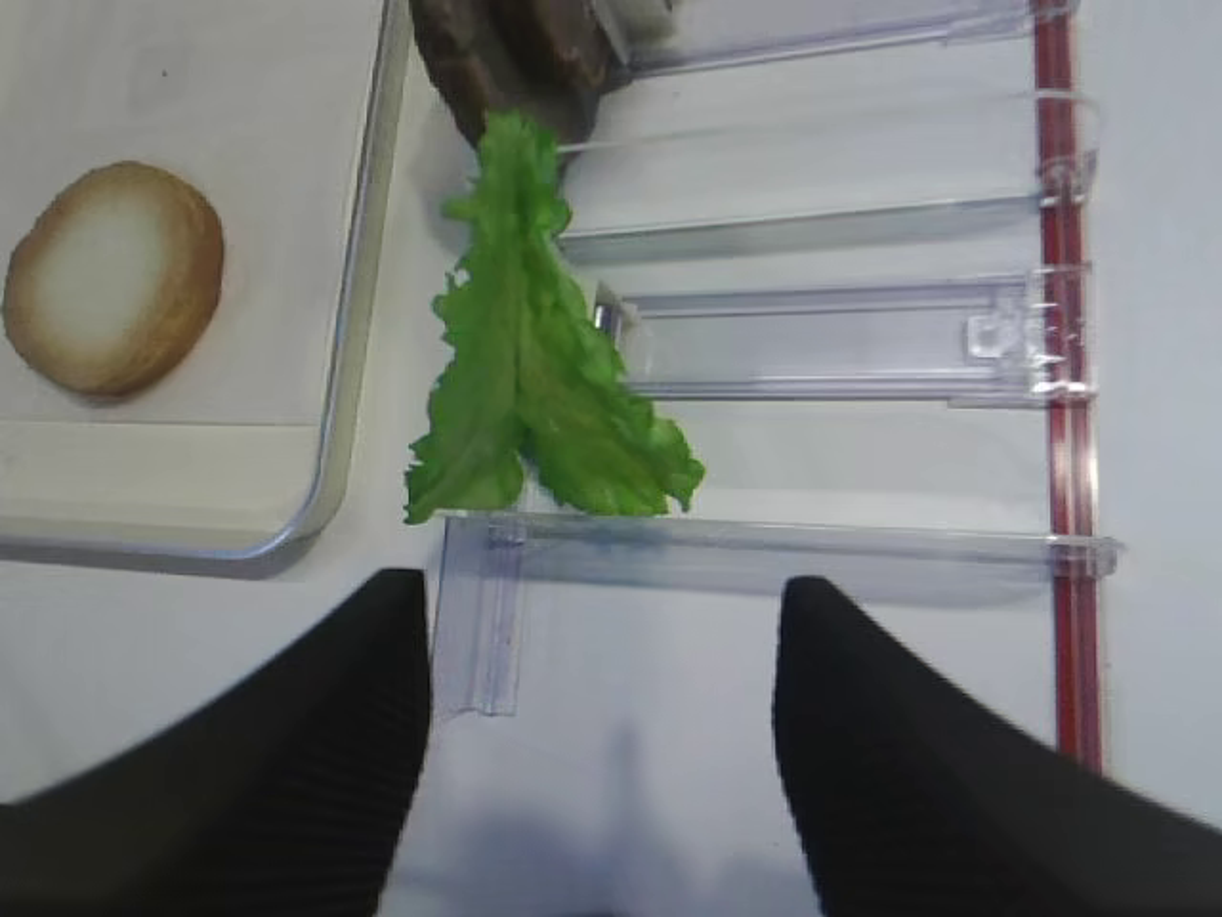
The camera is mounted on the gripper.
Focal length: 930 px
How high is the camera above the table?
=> It's 10.7 in up.
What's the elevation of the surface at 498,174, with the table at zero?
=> Its height is 4.0 in.
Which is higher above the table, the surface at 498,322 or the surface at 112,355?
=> It's the surface at 498,322.
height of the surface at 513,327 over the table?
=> It's 3.0 in up.
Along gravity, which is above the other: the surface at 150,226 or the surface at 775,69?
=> The surface at 150,226 is higher.
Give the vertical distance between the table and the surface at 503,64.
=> It's 2.5 in up.
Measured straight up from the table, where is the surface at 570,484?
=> Its height is 0.7 in.
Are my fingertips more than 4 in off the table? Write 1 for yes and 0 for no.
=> 1
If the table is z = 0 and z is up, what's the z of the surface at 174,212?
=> It's 0.8 in up.
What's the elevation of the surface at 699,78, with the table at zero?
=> It's 0.0 in up.
